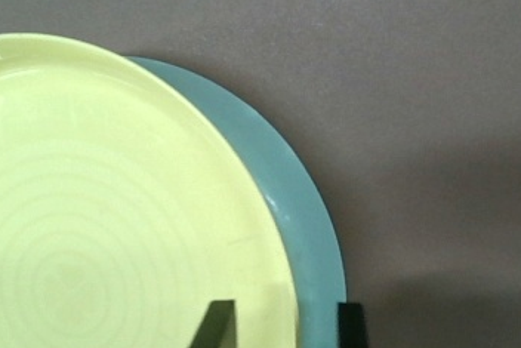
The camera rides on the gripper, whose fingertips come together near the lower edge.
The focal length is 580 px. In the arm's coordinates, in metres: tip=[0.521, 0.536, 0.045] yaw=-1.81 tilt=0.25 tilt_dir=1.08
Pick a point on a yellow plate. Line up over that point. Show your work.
Yellow plate: pixel (51, 215)
Where the gripper would land: (301, 320)
Gap right in the picture ≈ -0.105 m
Gap up in the picture ≈ 0.025 m
Picture right, in the arm's axes = (cos(yaw), sin(yaw)) = (cos(-1.81), sin(-1.81)) = (-0.237, -0.972)
Picture up, in the arm's axes = (-sin(yaw), cos(yaw)) = (0.972, -0.237)
Move = gap right · picture right + gap up · picture up = -0.105 · (-0.237, -0.972) + 0.025 · (0.972, -0.237) = (0.049, 0.096) m
Target = tip + move = (0.521, 0.536) + (0.049, 0.096) = (0.570, 0.632) m
Length of the move = √(0.049² + 0.096²) = 0.108 m
Lined up to begin with (within 0.02 m)? 0.108 ≥ 0.02, so no
